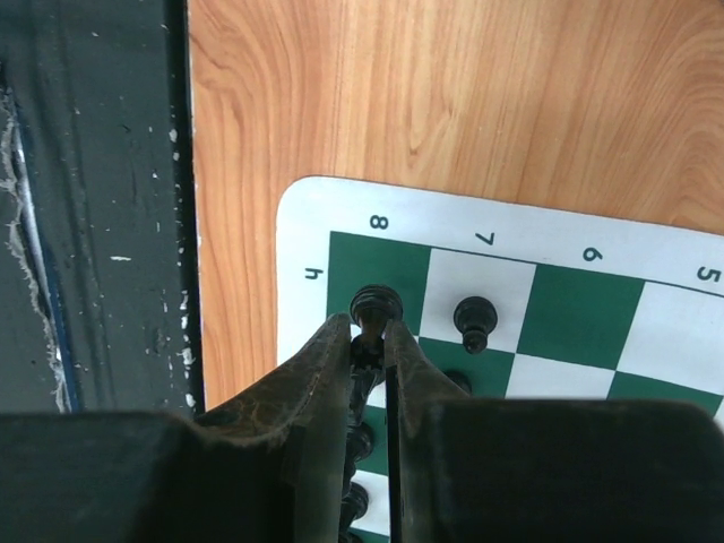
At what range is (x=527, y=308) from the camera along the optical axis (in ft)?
0.568

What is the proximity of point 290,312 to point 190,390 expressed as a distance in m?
0.069

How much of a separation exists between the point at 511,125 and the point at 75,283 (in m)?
0.189

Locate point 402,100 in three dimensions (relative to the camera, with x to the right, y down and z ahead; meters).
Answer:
(0.013, -0.056, 0.157)

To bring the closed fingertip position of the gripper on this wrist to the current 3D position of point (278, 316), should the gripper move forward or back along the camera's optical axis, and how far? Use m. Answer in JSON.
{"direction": "forward", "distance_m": 0.048}

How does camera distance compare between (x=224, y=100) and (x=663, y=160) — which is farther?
(x=224, y=100)

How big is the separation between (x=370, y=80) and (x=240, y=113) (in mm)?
47

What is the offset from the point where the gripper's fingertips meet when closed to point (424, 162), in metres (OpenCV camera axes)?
(0.020, -0.054, 0.014)

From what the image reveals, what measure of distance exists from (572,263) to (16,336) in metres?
0.243

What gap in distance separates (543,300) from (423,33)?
0.098 m

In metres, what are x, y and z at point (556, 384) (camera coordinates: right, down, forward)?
(0.075, 0.043, 0.182)

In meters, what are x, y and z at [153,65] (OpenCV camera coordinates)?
(-0.072, -0.071, 0.170)

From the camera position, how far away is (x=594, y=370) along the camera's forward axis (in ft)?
0.580

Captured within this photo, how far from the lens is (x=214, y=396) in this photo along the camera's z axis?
0.732 feet

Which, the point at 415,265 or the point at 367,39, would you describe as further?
the point at 415,265

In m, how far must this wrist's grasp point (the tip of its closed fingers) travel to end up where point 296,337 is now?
0.058

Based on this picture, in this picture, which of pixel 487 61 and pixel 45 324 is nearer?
pixel 487 61

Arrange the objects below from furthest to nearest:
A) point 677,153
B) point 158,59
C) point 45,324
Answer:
1. point 45,324
2. point 158,59
3. point 677,153

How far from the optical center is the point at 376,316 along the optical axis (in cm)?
15.2

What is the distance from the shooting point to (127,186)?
0.625 feet

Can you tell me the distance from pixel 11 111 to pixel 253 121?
94mm

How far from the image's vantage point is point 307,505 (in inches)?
2.92

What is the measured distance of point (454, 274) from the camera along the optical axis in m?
0.174

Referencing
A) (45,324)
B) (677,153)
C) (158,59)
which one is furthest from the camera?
(45,324)

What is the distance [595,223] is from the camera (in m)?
0.157

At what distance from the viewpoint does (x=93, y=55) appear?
0.173 metres

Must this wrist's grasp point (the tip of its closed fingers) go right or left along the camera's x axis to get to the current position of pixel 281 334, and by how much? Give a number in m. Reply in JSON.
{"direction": "left", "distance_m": 0.035}
